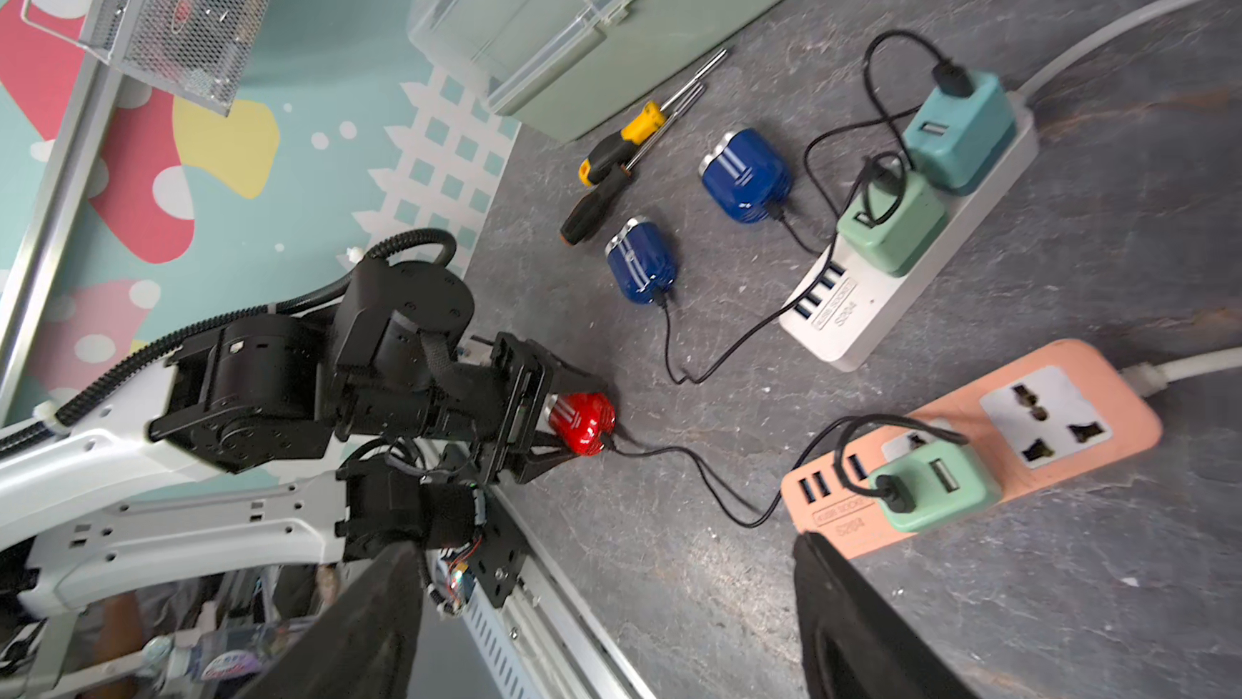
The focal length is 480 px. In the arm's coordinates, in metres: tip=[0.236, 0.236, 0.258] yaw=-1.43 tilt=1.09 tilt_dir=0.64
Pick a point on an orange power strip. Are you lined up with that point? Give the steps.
Orange power strip: pixel (1051, 418)
Spot straight below the gripper: (915, 563)
Offset right in the image ≈ 0.074 m
Offset up in the image ≈ 0.057 m
Image right, in the arm's axes = (cos(yaw), sin(yaw)) = (cos(-1.43), sin(-1.43)) = (0.140, -0.990)
Image up, in the arm's axes = (-sin(yaw), cos(yaw)) = (0.990, 0.140)
Move = offset right × image right + offset up × image up = 0.074 × (0.140, -0.990) + 0.057 × (0.990, 0.140) = (0.067, -0.065) m
Goal = tip + move = (0.236, 0.236) + (0.067, -0.065) = (0.303, 0.171) m
Length of the move = √(0.067² + (-0.065)²) = 0.093 m
Lined up (within 0.02 m)? 0.093 ≥ 0.02, so no
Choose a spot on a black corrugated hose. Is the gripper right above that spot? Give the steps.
Black corrugated hose: pixel (89, 394)
Spot straight below the gripper: (915, 563)
Offset right in the image ≈ -0.322 m
Offset up in the image ≈ 0.079 m
Image right, in the arm's axes = (cos(yaw), sin(yaw)) = (cos(-1.43), sin(-1.43)) = (0.140, -0.990)
Image up, in the arm's axes = (-sin(yaw), cos(yaw)) = (0.990, 0.140)
Move = offset right × image right + offset up × image up = -0.322 × (0.140, -0.990) + 0.079 × (0.990, 0.140) = (0.033, 0.330) m
Goal = tip + move = (0.236, 0.236) + (0.033, 0.330) = (0.269, 0.566) m
Length of the move = √(0.033² + 0.330²) = 0.332 m
Lined up (within 0.02 m)? 0.332 ≥ 0.02, so no
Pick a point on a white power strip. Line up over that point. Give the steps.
White power strip: pixel (856, 311)
Spot straight below the gripper: (915, 563)
Offset right in the image ≈ 0.007 m (measured parallel to the ground, though from here the point appears left of the landing spot)
Offset up in the image ≈ 0.126 m
Image right, in the arm's axes = (cos(yaw), sin(yaw)) = (cos(-1.43), sin(-1.43)) = (0.140, -0.990)
Image up, in the arm's axes = (-sin(yaw), cos(yaw)) = (0.990, 0.140)
Move = offset right × image right + offset up × image up = 0.007 × (0.140, -0.990) + 0.126 × (0.990, 0.140) = (0.126, 0.011) m
Goal = tip + move = (0.236, 0.236) + (0.126, 0.011) = (0.362, 0.247) m
Length of the move = √(0.126² + 0.011²) = 0.126 m
Lined up before moving (within 0.02 m)? 0.126 ≥ 0.02, so no
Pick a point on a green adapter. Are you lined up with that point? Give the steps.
Green adapter: pixel (890, 242)
Spot straight below the gripper: (915, 563)
Offset right in the image ≈ 0.038 m (measured parallel to the ground, though from here the point appears left of the landing spot)
Offset up in the image ≈ 0.139 m
Image right, in the arm's axes = (cos(yaw), sin(yaw)) = (cos(-1.43), sin(-1.43)) = (0.140, -0.990)
Image up, in the arm's axes = (-sin(yaw), cos(yaw)) = (0.990, 0.140)
Move = offset right × image right + offset up × image up = 0.038 × (0.140, -0.990) + 0.139 × (0.990, 0.140) = (0.143, -0.018) m
Goal = tip + move = (0.236, 0.236) + (0.143, -0.018) = (0.379, 0.218) m
Length of the move = √(0.143² + (-0.018)²) = 0.144 m
Lined up (within 0.02 m)? 0.144 ≥ 0.02, so no
